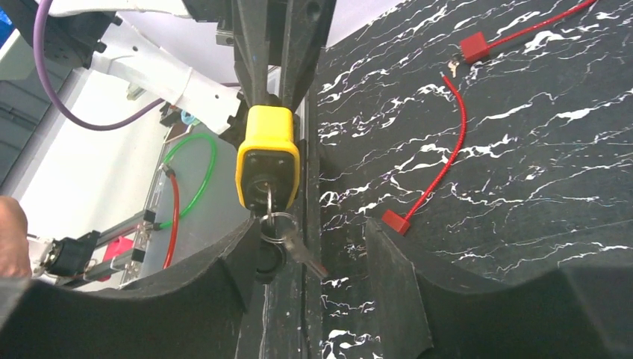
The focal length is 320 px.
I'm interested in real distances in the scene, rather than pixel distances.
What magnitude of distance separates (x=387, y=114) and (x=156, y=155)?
836 millimetres

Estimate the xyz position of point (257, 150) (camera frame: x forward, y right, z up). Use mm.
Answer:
(144, -27, 14)

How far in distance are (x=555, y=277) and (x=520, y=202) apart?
36.5cm

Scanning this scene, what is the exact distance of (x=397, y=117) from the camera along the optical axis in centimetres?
50.2

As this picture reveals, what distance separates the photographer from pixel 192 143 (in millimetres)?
917

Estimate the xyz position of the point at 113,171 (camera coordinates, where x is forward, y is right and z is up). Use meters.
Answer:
(1.254, -0.797, 0.044)

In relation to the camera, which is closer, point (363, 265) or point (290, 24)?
point (290, 24)

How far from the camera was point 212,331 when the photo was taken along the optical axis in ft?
0.247

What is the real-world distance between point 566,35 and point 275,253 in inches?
18.11

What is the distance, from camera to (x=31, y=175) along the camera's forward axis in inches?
76.56

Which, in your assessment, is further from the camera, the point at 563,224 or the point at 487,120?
the point at 487,120

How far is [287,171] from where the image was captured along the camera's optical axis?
150mm

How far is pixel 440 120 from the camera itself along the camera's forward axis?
45.2 centimetres

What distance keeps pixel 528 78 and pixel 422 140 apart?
5.73 inches

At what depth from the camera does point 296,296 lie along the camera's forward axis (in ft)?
1.545

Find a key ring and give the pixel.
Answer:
(277,223)

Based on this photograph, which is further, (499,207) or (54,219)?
(54,219)

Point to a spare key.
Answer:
(304, 255)

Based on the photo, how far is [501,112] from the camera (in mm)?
402
